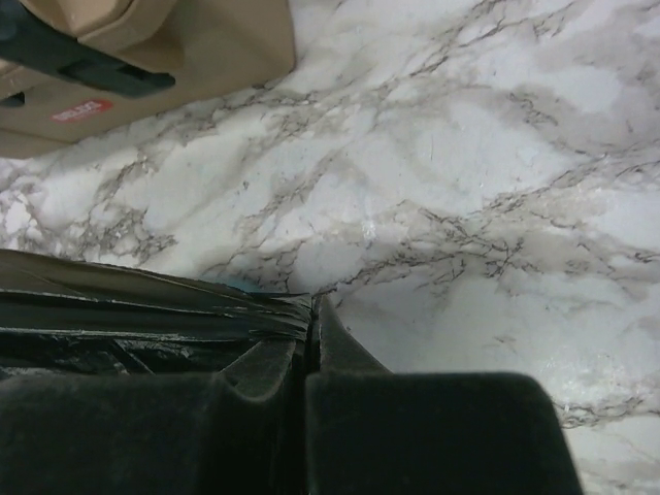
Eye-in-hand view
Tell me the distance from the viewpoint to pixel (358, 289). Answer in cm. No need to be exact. 34 centimetres
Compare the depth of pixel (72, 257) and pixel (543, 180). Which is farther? pixel (72, 257)
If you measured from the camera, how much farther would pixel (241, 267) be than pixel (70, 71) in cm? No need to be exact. 14 centimetres
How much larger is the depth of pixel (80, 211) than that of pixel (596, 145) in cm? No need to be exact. 22 centimetres
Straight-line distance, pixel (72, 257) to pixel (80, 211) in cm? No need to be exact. 6 centimetres
